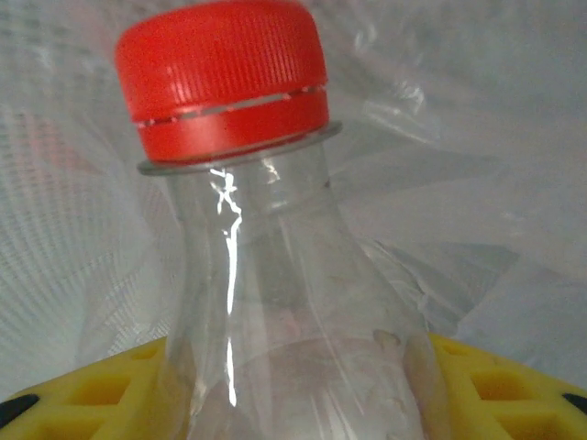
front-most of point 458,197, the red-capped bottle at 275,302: The red-capped bottle at 275,302
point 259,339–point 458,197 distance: 11in
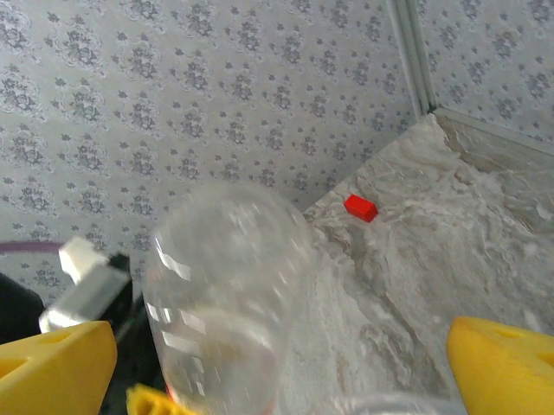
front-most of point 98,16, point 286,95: Point 98,16
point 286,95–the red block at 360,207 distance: 10in
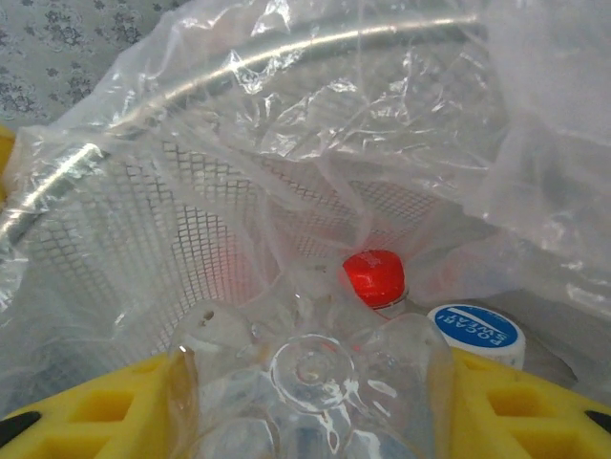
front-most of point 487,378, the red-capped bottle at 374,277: Point 487,378
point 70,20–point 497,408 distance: 26in
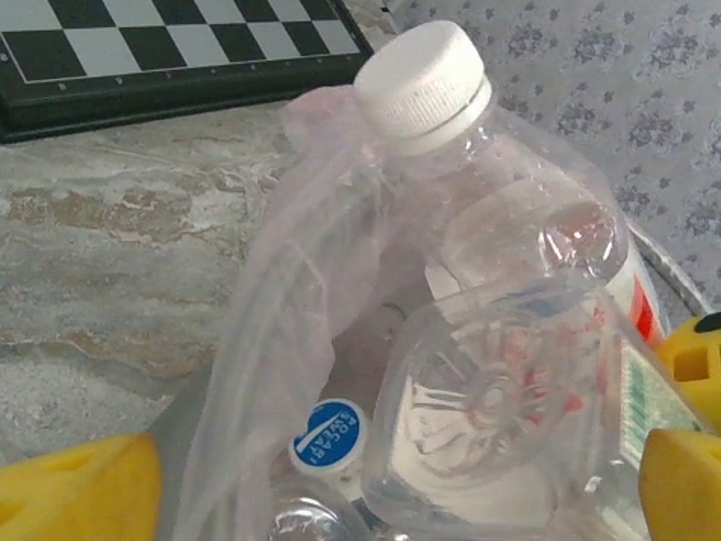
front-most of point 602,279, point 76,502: Point 76,502
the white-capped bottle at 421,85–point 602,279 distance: 3in
